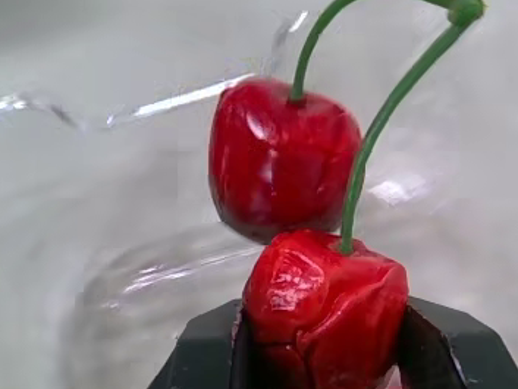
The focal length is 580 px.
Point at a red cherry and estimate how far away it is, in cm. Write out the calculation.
Pixel: (282, 154)
Endpoints: (257, 240), (294, 103)
Size in the image = √((294 - 257)² + (240 - 103)²) = 142 px
True size ≈ 2.6 cm
Depth = focal length × true size / size in the image = 580 × 2.6 / 142 = 10.6 cm
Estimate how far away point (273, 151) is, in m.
0.100
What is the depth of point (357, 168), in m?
0.100
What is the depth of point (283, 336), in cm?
8.6
